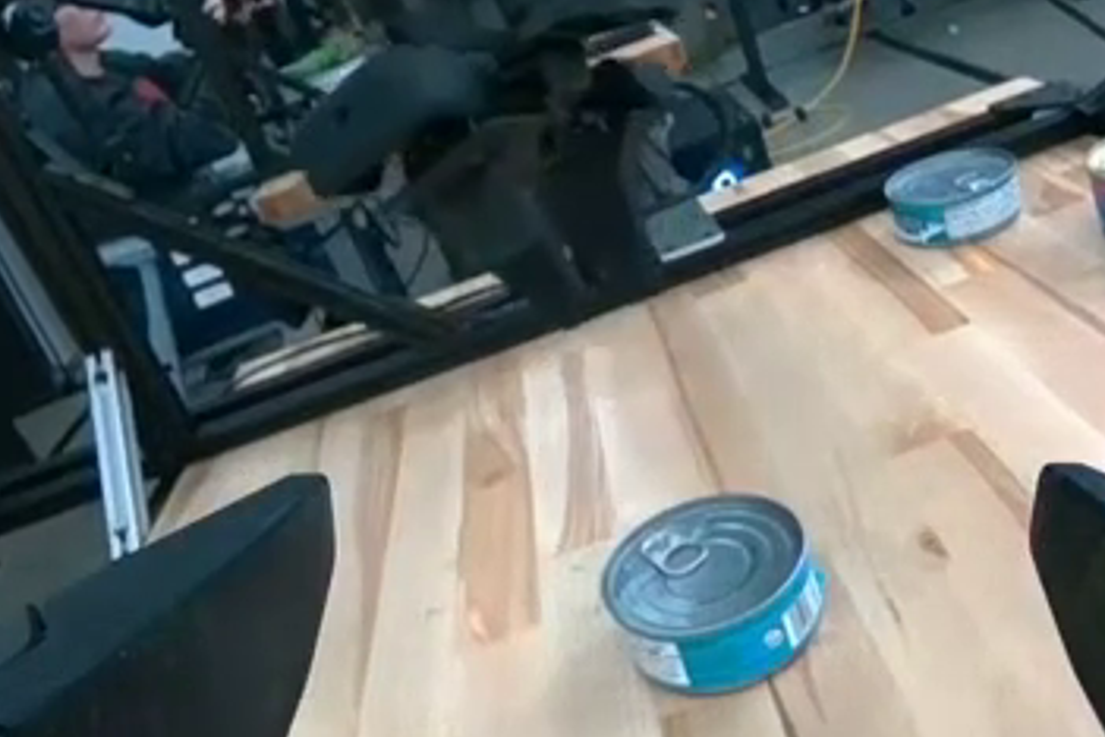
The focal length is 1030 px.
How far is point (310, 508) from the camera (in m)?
0.100
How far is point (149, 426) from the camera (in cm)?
76.3
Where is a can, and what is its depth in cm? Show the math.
Position in the image: (713, 574)
Endpoints: (627, 639), (807, 549)
Size in pixels = sqrt((807 - 627)**2 + (639 - 549)**2) = 201 px
True size ~ 7.8 cm
Distance = focal length * true size / size in pixels = 1030 * 7.8 / 201 = 40.0 cm
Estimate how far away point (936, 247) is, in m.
0.674
